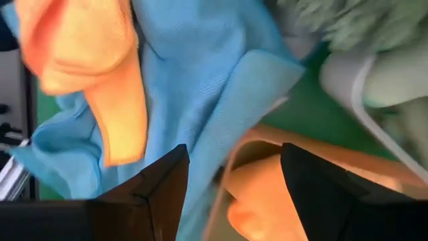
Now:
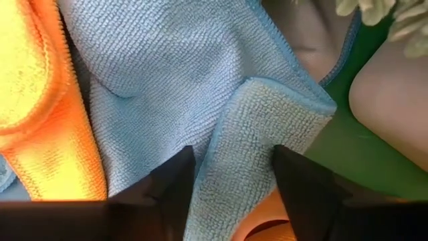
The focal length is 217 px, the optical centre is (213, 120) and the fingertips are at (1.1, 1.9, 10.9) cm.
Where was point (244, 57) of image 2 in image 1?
[248, 38]
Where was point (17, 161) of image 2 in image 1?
[93, 96]
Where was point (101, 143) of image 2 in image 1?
[148, 88]
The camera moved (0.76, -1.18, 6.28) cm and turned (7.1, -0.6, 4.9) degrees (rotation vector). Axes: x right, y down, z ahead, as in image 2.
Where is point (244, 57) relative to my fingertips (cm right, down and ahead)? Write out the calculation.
Match in image 1: (248, 38)
Lens distortion: small
Corrected for the turn = (248, 38) rotated by (-7.1, 0.6, -4.9) degrees = (243, 65)
Disparity in y = 65 - 57 = 8 px, too small to triangulate
Depth ≈ 10.5 cm
Right of the camera = (x - centre x) · depth / focal length = (244 - 213) · 10.5 / 217 = 1.5 cm
Down from the camera = (y - centre y) · depth / focal length = (57 - 120) · 10.5 / 217 = -3.0 cm
From the fingertips = (right, down, depth) - fingertips = (1.5, -3.0, 10.5) - (1.1, 1.9, 10.9) = (0.4, -4.9, -0.4) cm
Between the fingers? no
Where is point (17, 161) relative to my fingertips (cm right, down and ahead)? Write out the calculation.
Match in image 1: (93, 96)
Lens distortion: small
Corrected for the turn = (93, 96) rotated by (-7.1, 0.6, -4.9) degrees = (96, 133)
Disparity in x = 96 - 17 = 79 px
Pixels from centre = 96 - 213 = -117 px
Depth = (focal length · move right - pixels from centre · move ahead) / disparity = (217 · 0.76 - (-117) · 6.28) / 79 = (164.92 - (-734.76)) / 79 = 899.68 / 79 = 11.4 cm
Right of the camera ≈ -10.5 cm
Down from the camera ≈ 2.1 cm
From the fingertips = (right, down, depth) - fingertips = (-10.5, 2.1, 11.4) - (1.1, 1.9, 10.9) = (-11.6, 0.2, 0.5) cm
Between the fingers? no
